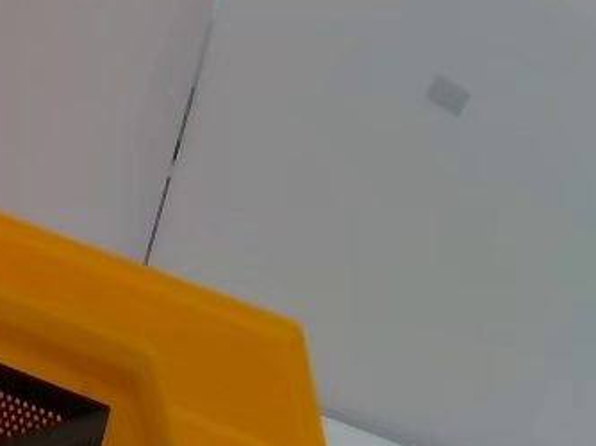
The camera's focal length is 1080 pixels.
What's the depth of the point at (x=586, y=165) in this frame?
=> About 30.9 in.
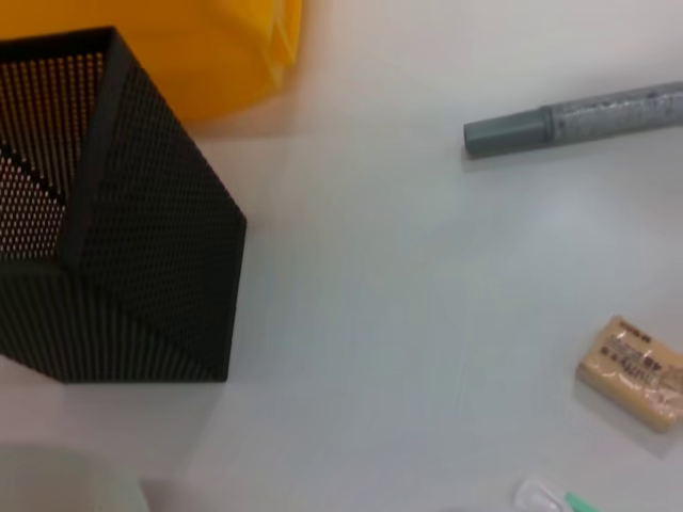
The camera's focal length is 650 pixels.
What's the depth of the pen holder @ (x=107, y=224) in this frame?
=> About 6.7 in.
